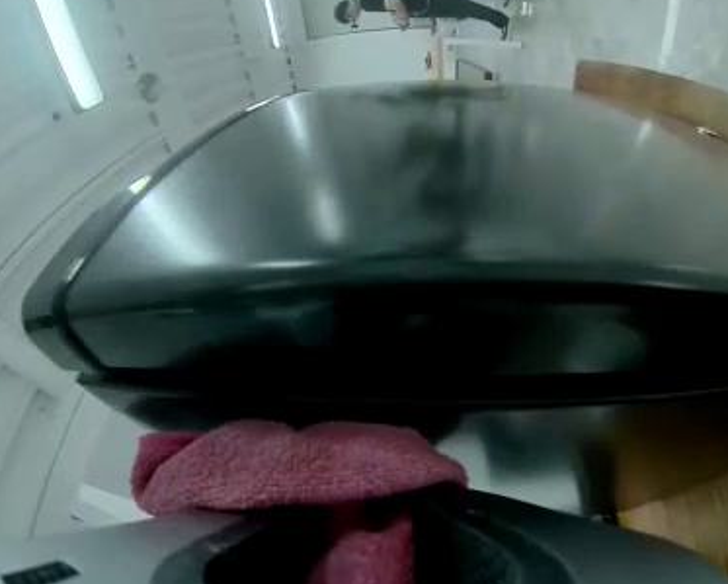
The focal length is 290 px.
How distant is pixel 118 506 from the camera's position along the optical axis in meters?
0.877

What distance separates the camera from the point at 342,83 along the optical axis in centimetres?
479.1

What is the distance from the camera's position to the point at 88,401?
1157 millimetres

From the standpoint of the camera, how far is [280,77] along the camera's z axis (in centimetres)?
380.2

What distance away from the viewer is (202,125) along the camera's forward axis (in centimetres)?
247.2
